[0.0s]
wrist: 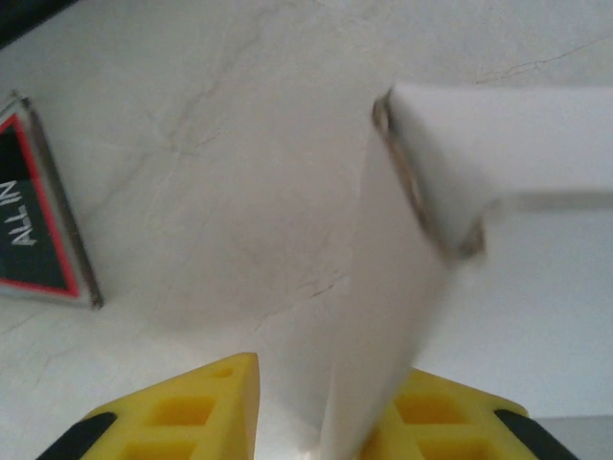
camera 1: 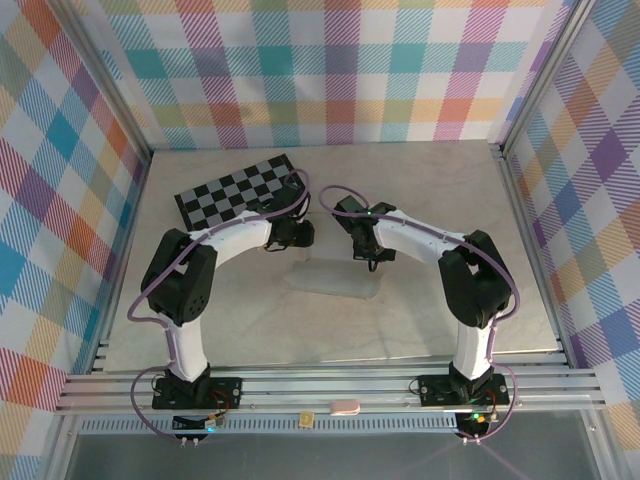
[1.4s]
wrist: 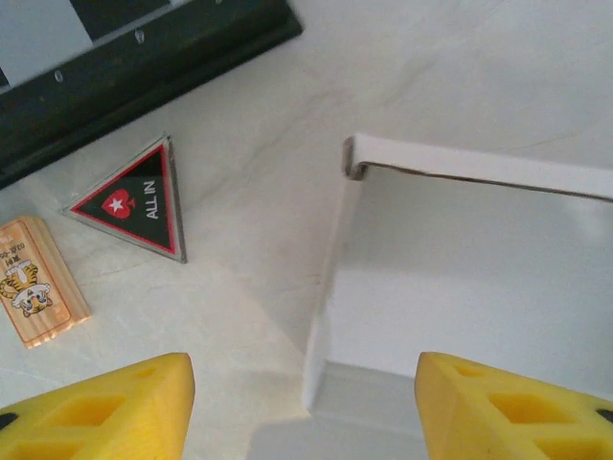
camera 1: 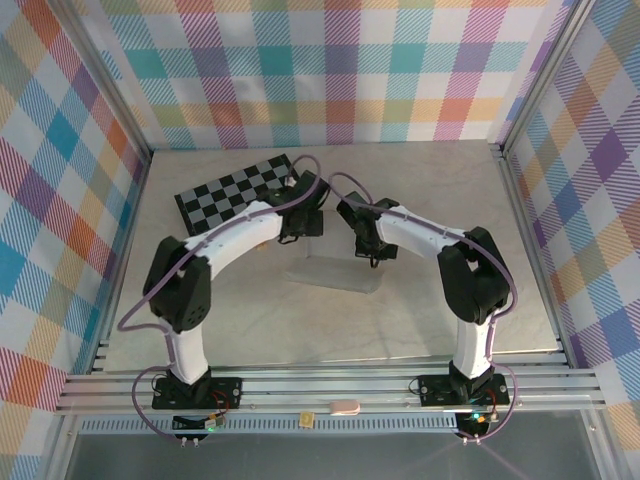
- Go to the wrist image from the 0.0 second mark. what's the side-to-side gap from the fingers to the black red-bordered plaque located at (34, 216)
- Left: 8.1 cm
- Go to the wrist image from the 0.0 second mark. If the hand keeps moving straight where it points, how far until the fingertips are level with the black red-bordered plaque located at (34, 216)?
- 3.5 cm
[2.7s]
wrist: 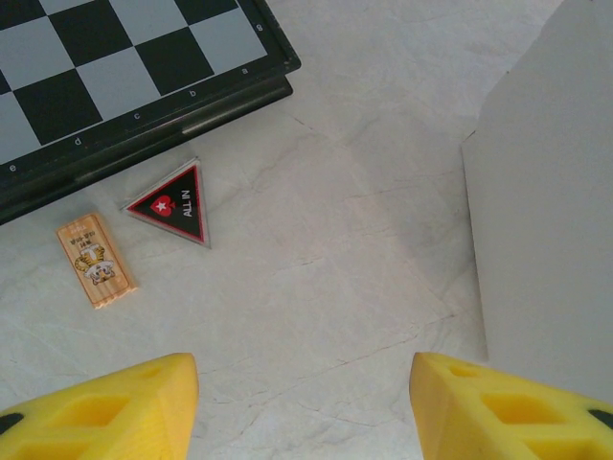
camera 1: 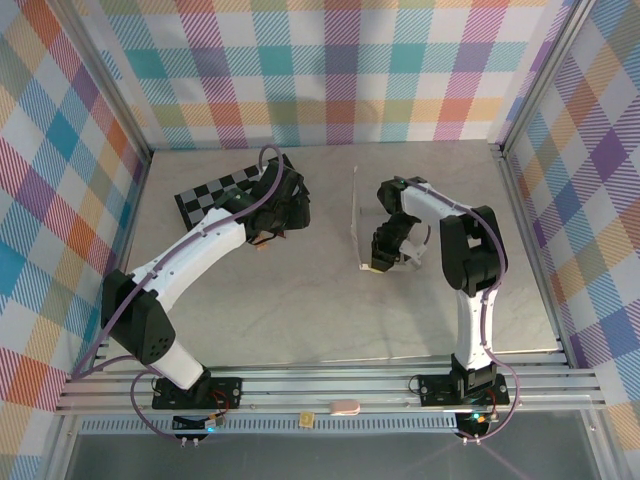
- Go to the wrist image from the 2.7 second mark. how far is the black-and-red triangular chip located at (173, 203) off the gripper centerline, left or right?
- Left: 9.2 cm
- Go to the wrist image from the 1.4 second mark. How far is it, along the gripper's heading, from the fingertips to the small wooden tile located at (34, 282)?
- 8.6 cm
